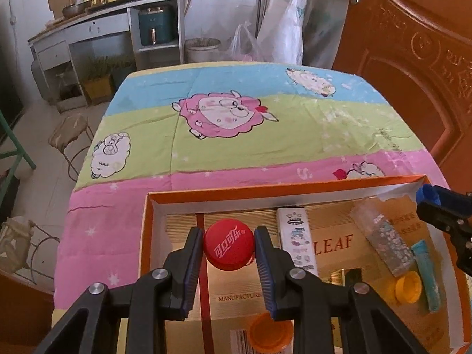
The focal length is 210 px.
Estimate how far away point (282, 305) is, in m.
0.07
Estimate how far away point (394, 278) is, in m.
0.13
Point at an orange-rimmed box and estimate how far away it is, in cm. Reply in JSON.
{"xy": [201, 345], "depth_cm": 11.0}
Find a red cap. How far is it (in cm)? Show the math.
Location: (228, 239)
Opposite edges: (229, 218), (229, 270)
Size in the image = 270 − 218 = 52 px
True size ≈ 2.9 cm
Depth = focal length × true size ÷ size in the image = 210 × 2.9 ÷ 52 = 11.7 cm
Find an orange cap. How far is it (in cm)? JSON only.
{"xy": [269, 336], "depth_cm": 10.7}
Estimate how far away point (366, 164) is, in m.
0.22
